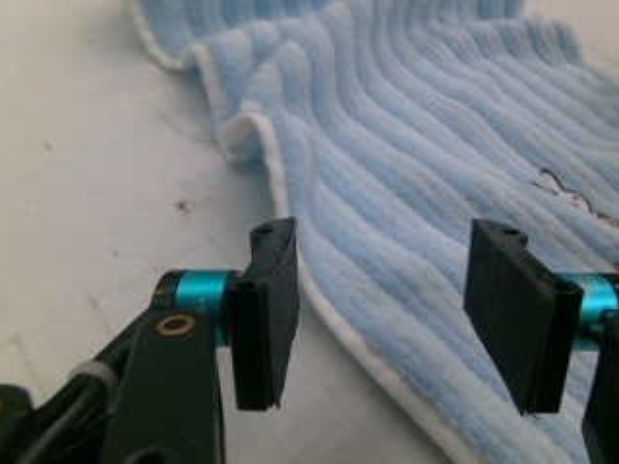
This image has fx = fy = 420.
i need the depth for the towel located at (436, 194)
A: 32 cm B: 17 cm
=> B
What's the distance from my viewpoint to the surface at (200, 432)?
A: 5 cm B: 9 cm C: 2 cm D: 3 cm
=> A
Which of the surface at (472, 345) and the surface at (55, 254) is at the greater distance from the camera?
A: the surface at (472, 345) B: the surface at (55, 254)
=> B
